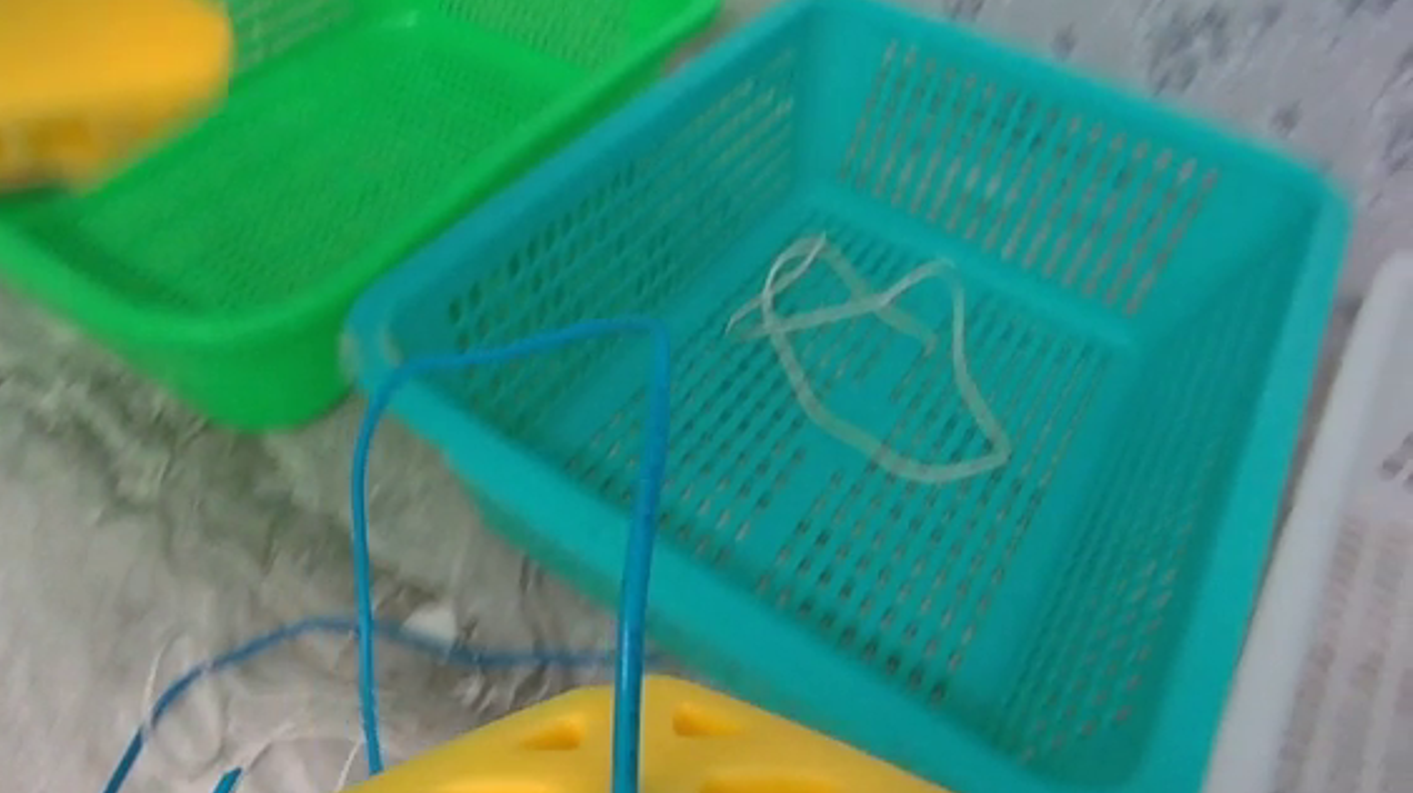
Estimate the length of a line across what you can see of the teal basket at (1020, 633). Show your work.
True size: about 26.5 cm
Edges: (467, 218), (1269, 539)
Size in pixels = sqrt((1269 - 467)^2 + (539 - 218)^2) = 864 px
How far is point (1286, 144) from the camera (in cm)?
50.4
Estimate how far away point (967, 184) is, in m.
0.493
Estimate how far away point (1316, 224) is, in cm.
38.8
